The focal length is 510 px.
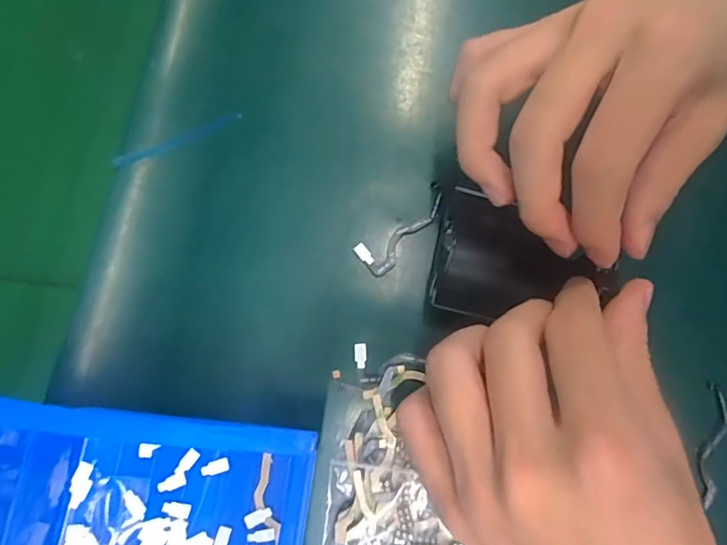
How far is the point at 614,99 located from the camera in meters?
0.160

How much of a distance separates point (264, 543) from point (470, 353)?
0.116 metres

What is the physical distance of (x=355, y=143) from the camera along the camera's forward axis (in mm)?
258

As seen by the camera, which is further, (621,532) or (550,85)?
(550,85)

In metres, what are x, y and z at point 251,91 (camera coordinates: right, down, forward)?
(-0.056, -0.092, 0.257)

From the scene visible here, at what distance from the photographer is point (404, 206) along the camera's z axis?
0.804 feet

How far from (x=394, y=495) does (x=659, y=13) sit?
20.4cm

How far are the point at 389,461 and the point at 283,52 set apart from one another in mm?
206

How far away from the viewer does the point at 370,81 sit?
0.884 feet

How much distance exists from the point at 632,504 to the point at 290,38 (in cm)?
25.4

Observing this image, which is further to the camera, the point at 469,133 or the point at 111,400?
the point at 111,400

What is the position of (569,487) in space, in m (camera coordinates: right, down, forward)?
(0.056, 0.058, 0.139)

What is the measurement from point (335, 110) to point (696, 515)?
0.225 m

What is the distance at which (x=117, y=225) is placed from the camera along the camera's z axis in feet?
0.776

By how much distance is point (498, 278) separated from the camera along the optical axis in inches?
8.95

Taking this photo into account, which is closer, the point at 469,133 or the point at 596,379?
the point at 596,379

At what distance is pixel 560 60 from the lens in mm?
173

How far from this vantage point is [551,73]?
0.567ft

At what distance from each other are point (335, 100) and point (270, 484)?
18.4 centimetres

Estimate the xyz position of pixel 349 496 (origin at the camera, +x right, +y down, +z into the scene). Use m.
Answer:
(-0.005, 0.090, 0.217)

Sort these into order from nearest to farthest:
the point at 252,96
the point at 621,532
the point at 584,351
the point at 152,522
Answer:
1. the point at 621,532
2. the point at 584,351
3. the point at 152,522
4. the point at 252,96

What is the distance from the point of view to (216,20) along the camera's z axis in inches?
10.21

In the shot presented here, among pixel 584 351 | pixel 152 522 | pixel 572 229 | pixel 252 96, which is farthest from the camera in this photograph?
pixel 252 96
